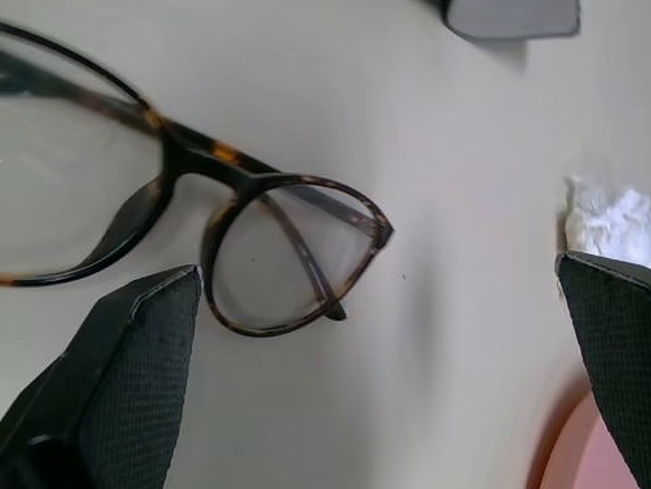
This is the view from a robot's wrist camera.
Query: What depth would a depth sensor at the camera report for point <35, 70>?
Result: Approx. 0.107m.
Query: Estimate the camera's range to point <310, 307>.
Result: Approx. 0.152m.
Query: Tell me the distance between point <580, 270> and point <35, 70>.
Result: Approx. 0.116m.
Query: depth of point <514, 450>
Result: Approx. 0.217m.
